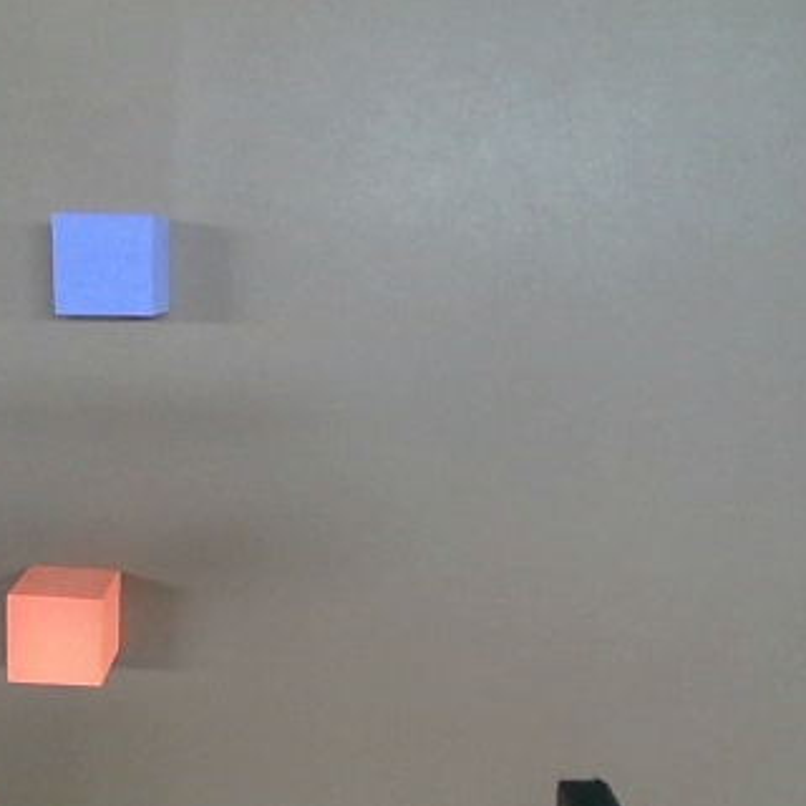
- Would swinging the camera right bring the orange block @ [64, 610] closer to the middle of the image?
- No.
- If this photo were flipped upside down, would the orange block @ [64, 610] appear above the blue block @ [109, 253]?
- Yes.
